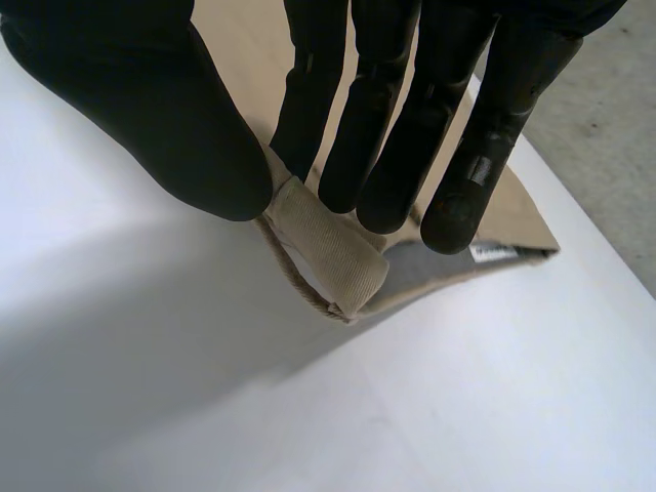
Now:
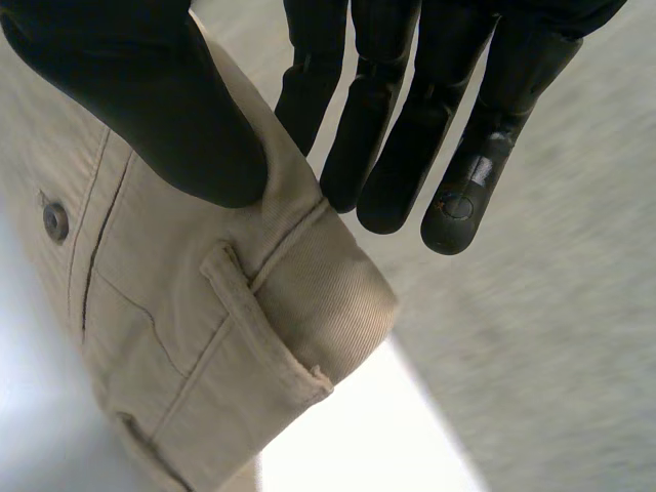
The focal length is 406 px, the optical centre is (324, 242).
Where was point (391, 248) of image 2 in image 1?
[593, 97]
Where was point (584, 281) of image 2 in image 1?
out of view
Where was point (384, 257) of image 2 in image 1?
[582, 111]
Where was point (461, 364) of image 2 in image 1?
out of view
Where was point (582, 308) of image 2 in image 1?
out of view
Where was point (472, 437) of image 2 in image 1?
out of view
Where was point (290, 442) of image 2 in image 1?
[532, 329]
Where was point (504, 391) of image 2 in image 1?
out of view
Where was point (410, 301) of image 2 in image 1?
[623, 166]
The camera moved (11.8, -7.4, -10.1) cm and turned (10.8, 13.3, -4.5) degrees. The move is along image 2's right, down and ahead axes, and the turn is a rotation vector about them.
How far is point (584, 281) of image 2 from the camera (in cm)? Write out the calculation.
Same point in image 1: out of view, so can't triangulate
Estimated depth ≈ 60.3 cm
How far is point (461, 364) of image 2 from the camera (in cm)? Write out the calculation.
Same point in image 1: out of view, so can't triangulate
Estimated depth ≈ 69.9 cm
